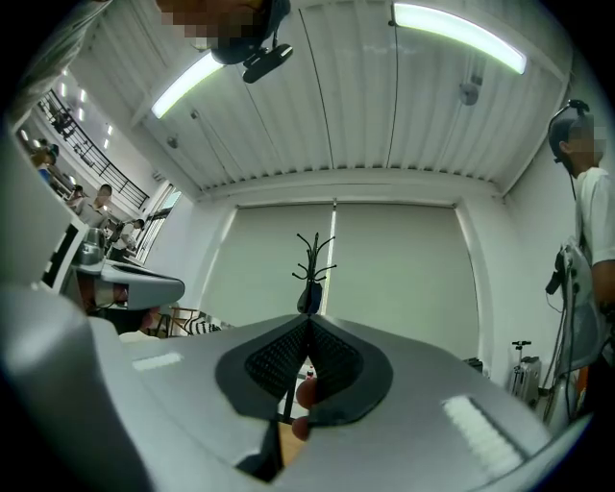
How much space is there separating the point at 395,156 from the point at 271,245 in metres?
1.916

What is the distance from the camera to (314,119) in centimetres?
126.1

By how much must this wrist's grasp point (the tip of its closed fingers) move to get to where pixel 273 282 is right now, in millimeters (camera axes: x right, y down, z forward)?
(-398, 413, 1504)

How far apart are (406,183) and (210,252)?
2867mm

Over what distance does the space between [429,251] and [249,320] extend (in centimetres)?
214.9

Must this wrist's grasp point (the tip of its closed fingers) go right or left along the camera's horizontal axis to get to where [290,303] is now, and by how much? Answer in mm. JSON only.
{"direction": "left", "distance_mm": 182}

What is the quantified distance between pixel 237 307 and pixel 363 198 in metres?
2.081

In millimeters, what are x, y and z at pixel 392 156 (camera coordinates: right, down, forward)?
(1007, -1038, 1449)

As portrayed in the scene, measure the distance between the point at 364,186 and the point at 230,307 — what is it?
2272 millimetres

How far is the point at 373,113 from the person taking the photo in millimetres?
1083

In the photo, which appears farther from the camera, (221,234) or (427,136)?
(221,234)

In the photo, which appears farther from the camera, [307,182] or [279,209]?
[279,209]

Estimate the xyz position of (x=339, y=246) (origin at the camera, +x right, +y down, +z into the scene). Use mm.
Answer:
(353, 45, 1623)

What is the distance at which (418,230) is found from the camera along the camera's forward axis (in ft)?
4.805

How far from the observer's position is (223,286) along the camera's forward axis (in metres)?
1.748

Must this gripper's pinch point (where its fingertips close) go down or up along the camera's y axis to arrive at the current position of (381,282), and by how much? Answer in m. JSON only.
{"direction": "down", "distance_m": 0.343}

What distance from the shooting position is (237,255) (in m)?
1.928

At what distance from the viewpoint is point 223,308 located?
5.246 feet

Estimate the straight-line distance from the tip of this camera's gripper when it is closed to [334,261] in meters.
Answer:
1.488

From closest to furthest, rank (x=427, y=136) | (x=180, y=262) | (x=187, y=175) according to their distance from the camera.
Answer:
(x=427, y=136), (x=180, y=262), (x=187, y=175)

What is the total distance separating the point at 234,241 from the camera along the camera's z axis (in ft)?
6.765

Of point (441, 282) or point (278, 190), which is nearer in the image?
point (441, 282)

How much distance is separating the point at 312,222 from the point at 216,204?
1.876m

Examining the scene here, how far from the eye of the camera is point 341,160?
5.522 feet

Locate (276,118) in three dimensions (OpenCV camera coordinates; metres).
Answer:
(-0.354, -1.360, 1.287)

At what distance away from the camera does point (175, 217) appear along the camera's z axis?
2.713 meters

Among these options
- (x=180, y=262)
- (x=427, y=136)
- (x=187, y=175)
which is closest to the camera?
(x=427, y=136)
